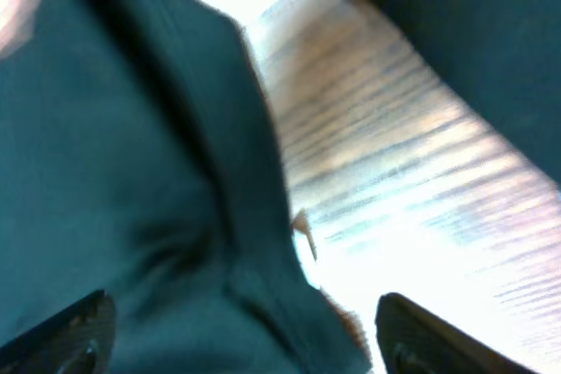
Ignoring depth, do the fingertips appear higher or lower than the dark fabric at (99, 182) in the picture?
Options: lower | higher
lower
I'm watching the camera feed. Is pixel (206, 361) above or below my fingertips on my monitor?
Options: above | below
below
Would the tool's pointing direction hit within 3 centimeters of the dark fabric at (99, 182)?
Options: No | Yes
No
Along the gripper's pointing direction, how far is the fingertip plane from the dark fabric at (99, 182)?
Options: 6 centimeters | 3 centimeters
6 centimeters
